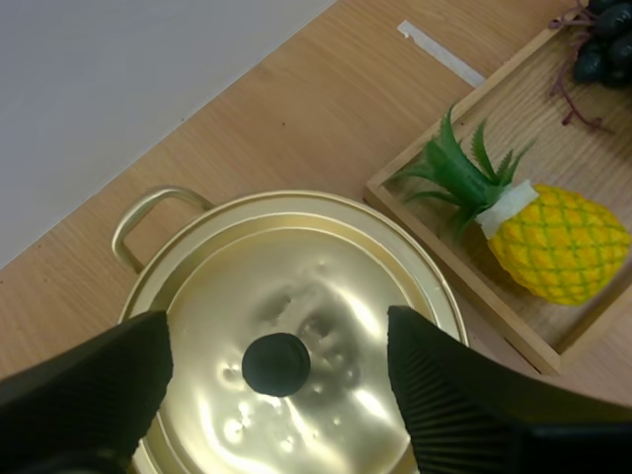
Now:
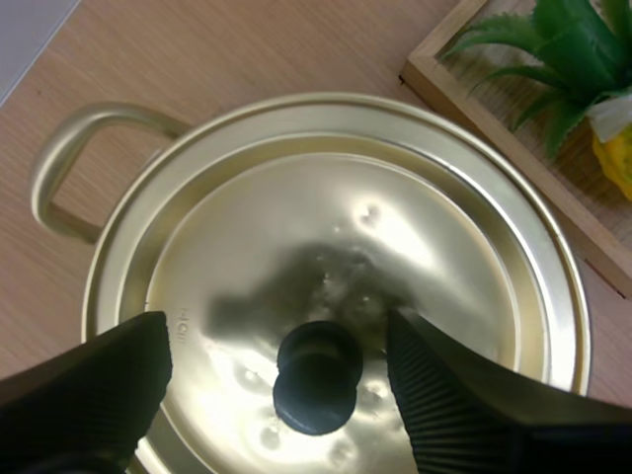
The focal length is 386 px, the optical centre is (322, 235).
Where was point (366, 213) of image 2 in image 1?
[322, 266]
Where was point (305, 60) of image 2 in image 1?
[298, 184]
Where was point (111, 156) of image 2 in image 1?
[151, 237]
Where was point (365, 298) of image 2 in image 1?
[314, 322]
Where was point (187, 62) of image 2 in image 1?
[218, 180]
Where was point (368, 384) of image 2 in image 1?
[315, 390]
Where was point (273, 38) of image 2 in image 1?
[278, 169]
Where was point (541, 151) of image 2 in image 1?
[461, 251]
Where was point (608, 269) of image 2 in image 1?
[517, 341]
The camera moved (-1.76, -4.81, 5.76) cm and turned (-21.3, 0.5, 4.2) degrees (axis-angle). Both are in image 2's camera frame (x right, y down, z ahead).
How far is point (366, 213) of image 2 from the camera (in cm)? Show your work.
Same point in image 1: (322, 266)
Lens distortion: small
Corrected for the turn = (322, 266) rotated by (21.3, -0.5, -4.2) degrees = (315, 119)
Shift in y = 119 - 213 = -94 px
Pixels from centre = 119 - 235 = -116 px
Depth = (focal length * move down - pixels from centre * move ahead) / shift = (386 * (-4.81) - (-116) * 5.76) / (-94) = (-1856.66 - (-668.16)) / (-94) = -1188.5 / (-94) = 12.6 cm
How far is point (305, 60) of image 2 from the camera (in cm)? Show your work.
Same point in image 1: (298, 184)
Lens distortion: small
Corrected for the turn = (298, 184) rotated by (21.3, -0.5, -4.2) degrees = (281, 25)
Shift in y = 25 - 60 = -35 px
Pixels from centre = 25 - 235 = -210 px
Depth = (focal length * move down - pixels from centre * move ahead) / shift = (386 * (-4.81) - (-210) * 5.76) / (-35) = (-1856.66 - (-1209.6)) / (-35) = -647.06 / (-35) = 18.5 cm
